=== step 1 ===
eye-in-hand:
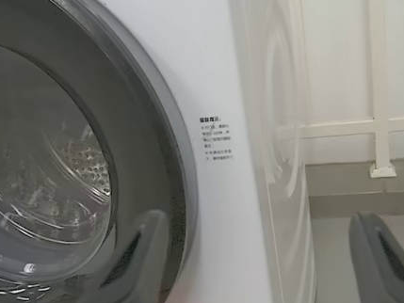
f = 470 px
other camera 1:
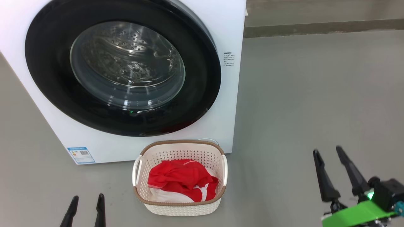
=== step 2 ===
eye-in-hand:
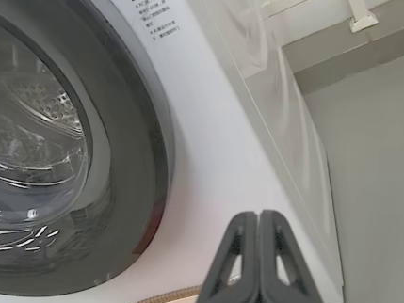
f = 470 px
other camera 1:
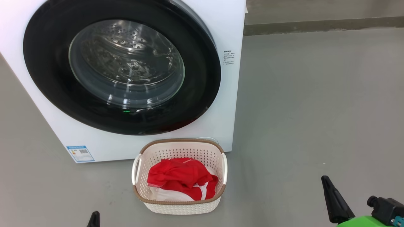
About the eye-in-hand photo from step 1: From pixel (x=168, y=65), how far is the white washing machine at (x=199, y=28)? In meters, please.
Roughly 0.048 m.
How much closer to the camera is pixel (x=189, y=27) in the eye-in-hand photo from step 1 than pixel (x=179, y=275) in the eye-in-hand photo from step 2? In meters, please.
0.178 m.
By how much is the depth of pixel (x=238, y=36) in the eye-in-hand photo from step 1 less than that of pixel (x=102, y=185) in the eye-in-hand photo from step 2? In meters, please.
0.077 m.
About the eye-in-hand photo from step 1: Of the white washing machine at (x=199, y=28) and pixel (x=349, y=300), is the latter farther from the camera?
Yes.
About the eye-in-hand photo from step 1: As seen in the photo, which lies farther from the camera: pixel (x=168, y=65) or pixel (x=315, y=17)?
Pixel (x=315, y=17).
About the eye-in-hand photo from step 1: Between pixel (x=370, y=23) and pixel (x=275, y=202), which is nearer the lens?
Pixel (x=275, y=202).
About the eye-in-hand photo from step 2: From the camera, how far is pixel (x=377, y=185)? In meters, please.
Roughly 0.791 m.
